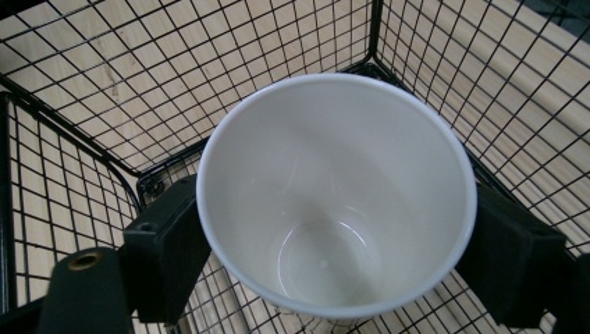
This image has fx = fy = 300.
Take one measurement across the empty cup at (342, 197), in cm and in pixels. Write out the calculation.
Physical span ≈ 6.4 cm
Edges: (203, 151), (467, 239)
Apparent span = sqrt((467 - 203)^2 + (239 - 151)^2) = 278 px
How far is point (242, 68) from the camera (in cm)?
26.2
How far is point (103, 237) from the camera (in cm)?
20.5
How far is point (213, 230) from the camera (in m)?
0.068
